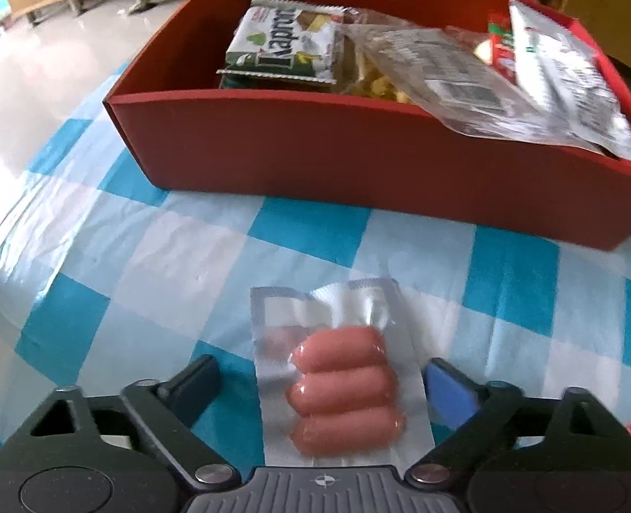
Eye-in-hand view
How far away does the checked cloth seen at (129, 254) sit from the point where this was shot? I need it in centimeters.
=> It's roughly 17.8 cm from the lens.
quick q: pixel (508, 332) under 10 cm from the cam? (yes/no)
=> no
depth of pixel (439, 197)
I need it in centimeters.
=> Somewhere near 16.6 cm.
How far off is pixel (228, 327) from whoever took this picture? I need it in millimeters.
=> 160 mm.
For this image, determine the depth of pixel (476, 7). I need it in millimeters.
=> I'd say 211 mm.
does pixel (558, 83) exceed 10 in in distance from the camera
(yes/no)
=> no
